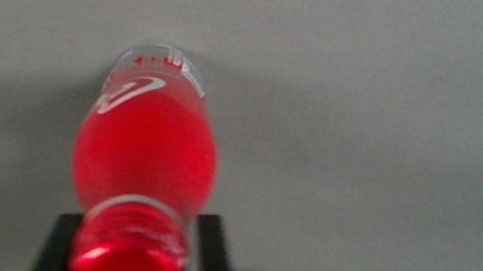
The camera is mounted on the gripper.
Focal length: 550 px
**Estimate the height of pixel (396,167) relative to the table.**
Its height is 0.0 cm.

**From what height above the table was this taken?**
It's 29.1 cm up.

